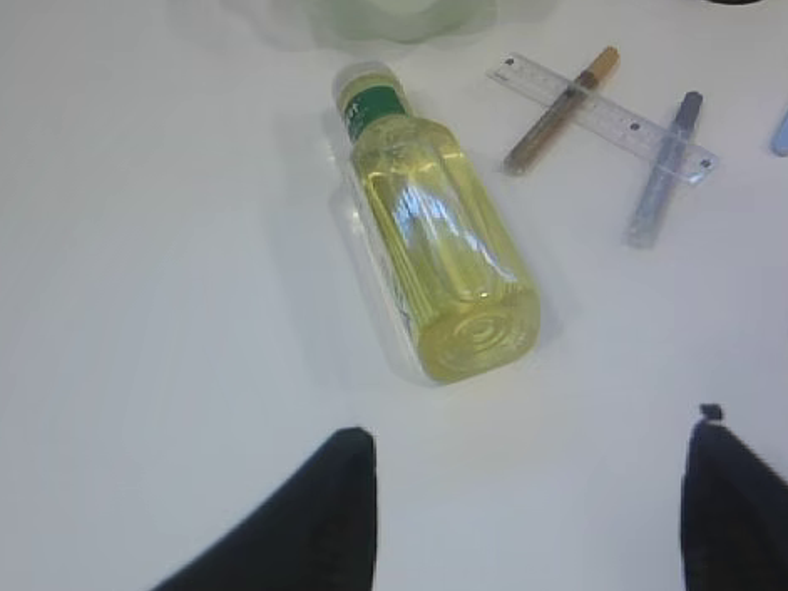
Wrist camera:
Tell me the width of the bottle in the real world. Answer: approx. 5.7 centimetres
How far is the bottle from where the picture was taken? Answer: approx. 37.0 centimetres
